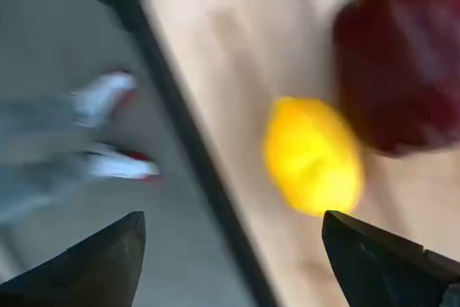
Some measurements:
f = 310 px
<question>Gripper pointing at the dark red fruit with under 4 cm of offset from its axis?</question>
<answer>no</answer>
<question>The gripper tips — how far from the lemon in centimeters?</question>
<answer>approx. 6.2 cm</answer>
<question>Report the depth value at the dark red fruit. In centimeters, please.</question>
<answer>approx. 11.8 cm</answer>
